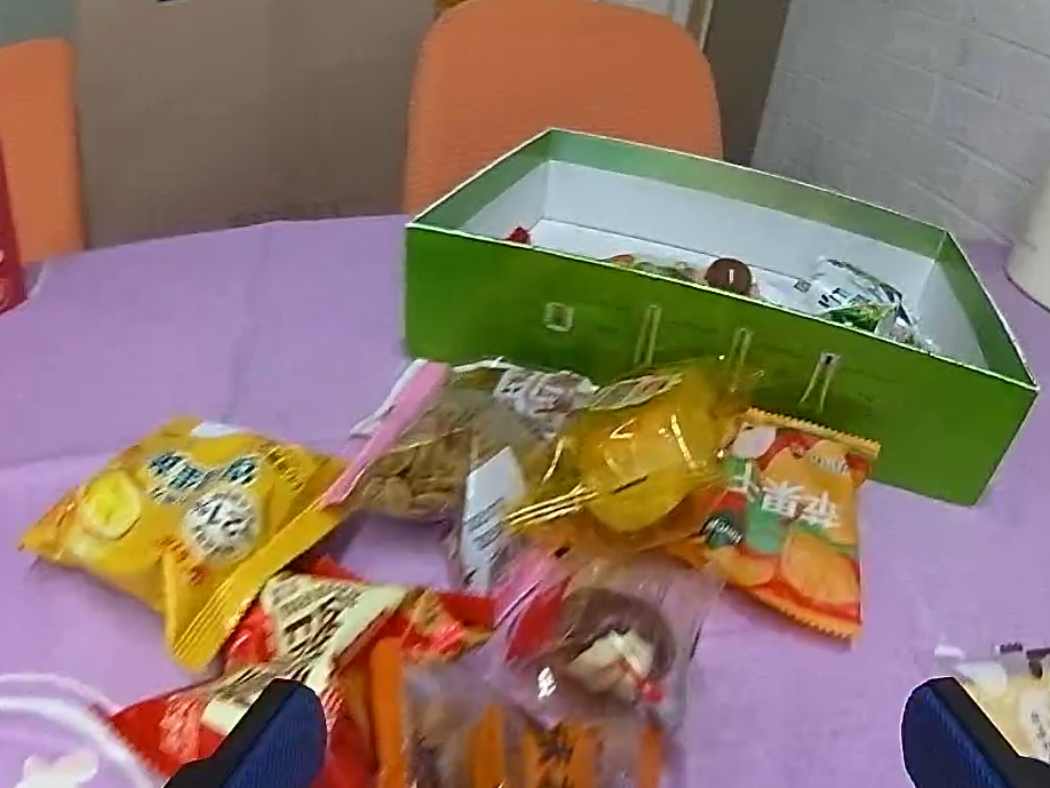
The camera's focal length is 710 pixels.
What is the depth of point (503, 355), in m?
0.31
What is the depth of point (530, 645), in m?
0.19
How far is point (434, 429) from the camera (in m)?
0.21
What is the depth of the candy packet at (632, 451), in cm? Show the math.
Actual span ≈ 5.2 cm
Edges: (563, 427), (716, 480)
Span in the image = √((716 − 563)² + (480 − 427)²) = 162 px
Distance from the camera = focal length × actual span ÷ span in the image = 710 × 5.2 ÷ 162 = 22.8 cm
